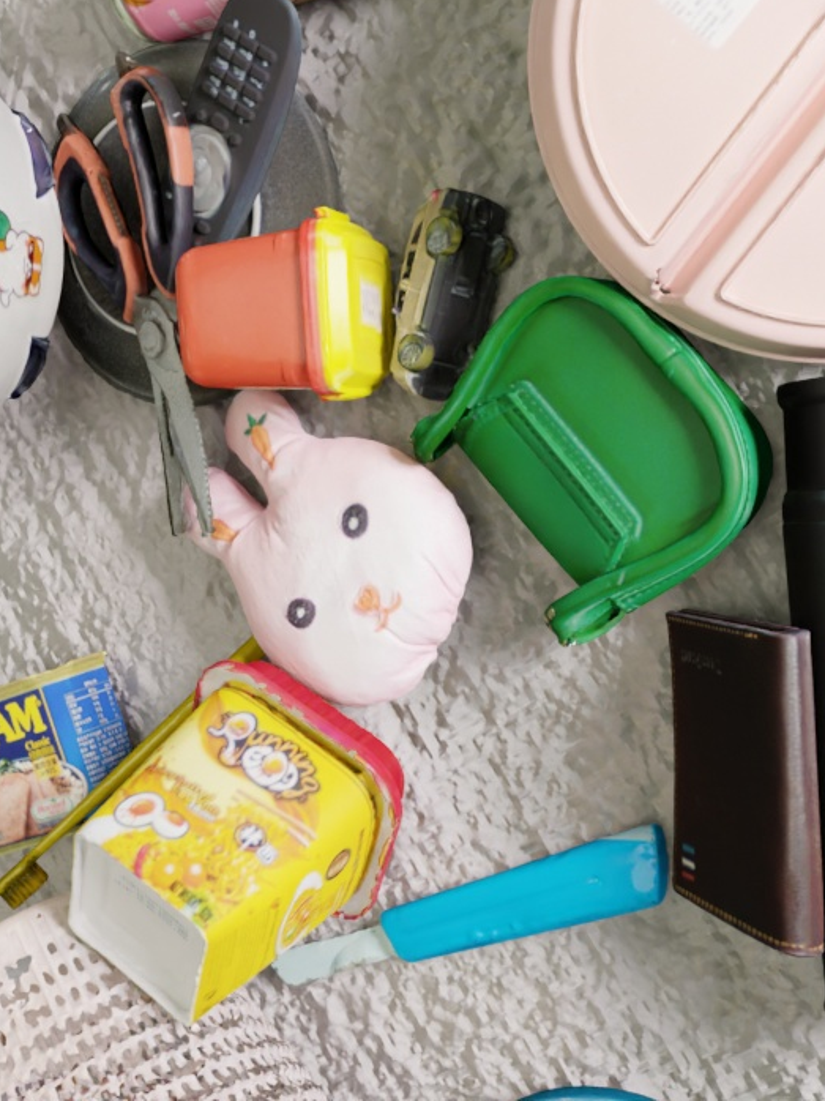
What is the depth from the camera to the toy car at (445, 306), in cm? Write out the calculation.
Edge pixels: (482, 195), (408, 391)
True span across the line of sight ≈ 9.1 cm
Span in the image = √((482 − 408)² + (391 − 195)²) = 210 px
Focal length ≈ 1450 px
Depth = focal length × true span / span in the image = 1450 × 9.1 / 210 = 62.8 cm
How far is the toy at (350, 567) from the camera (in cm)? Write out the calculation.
Edge pixels: (206, 473), (463, 596)
True span across the line of sight ≈ 13.2 cm
Span in the image = √((463 − 206)² + (596 − 473)²) = 285 px
Depth = focal length × true span / span in the image = 1450 × 13.2 / 285 = 67.2 cm
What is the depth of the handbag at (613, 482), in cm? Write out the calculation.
Edge pixels: (499, 316), (698, 571)
True span across the line of sight ≈ 13.2 cm
Span in the image = √((698 − 499)² + (571 − 316)²) = 323 px
Depth = focal length × true span / span in the image = 1450 × 13.2 / 323 = 59.3 cm
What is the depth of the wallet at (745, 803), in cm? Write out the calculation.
Edge pixels: (743, 617), (747, 935)
True span across the line of sight ≈ 12.6 cm
Span in the image = √((747 − 743)² + (935 − 617)²) = 318 px
Depth = focal length × true span / span in the image = 1450 × 12.6 / 318 = 57.5 cm
